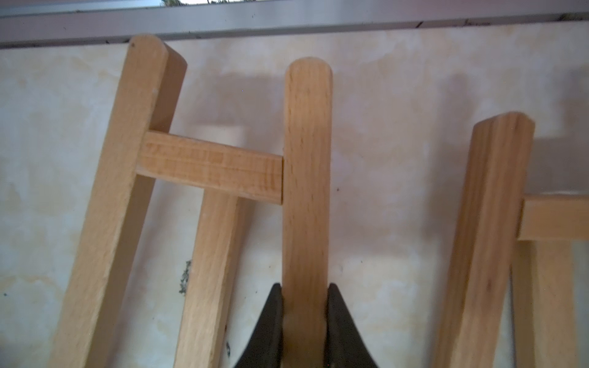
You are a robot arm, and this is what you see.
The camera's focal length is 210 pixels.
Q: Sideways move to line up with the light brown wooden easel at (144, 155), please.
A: Left 69 mm
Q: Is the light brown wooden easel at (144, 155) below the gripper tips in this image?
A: No
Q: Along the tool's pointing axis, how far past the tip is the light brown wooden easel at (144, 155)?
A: Roughly 24 mm
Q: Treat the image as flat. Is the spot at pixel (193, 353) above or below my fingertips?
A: Below
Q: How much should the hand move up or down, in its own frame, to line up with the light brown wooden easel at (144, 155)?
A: Up 56 mm
